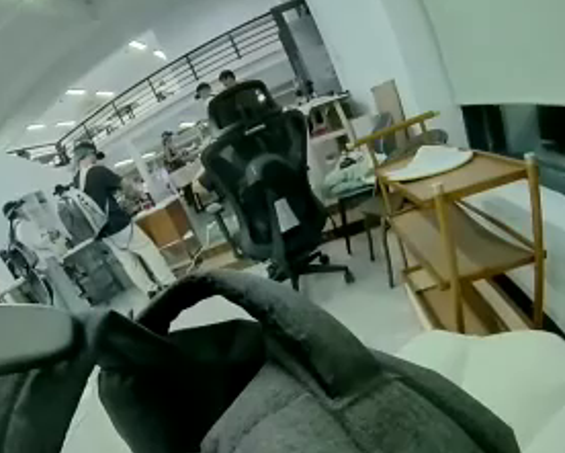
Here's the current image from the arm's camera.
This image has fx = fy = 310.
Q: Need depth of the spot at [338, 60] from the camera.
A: Approximately 336.1 centimeters.
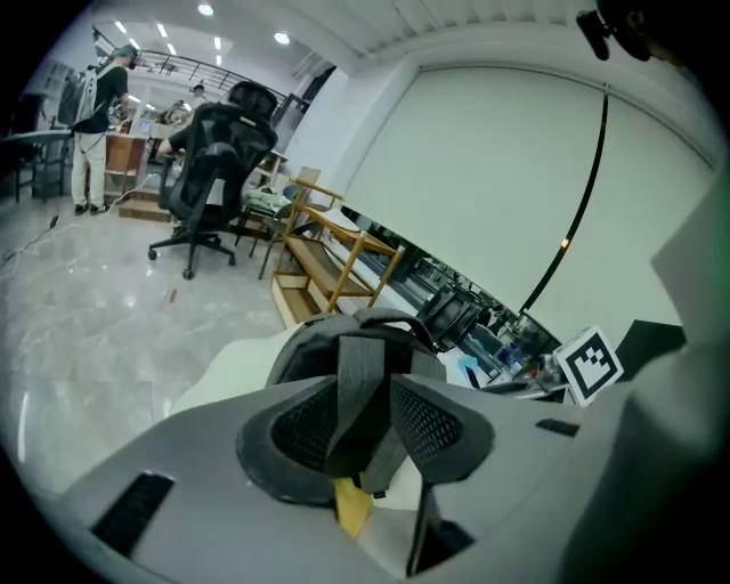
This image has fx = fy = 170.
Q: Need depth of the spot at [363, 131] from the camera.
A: Approximately 126.0 centimeters.
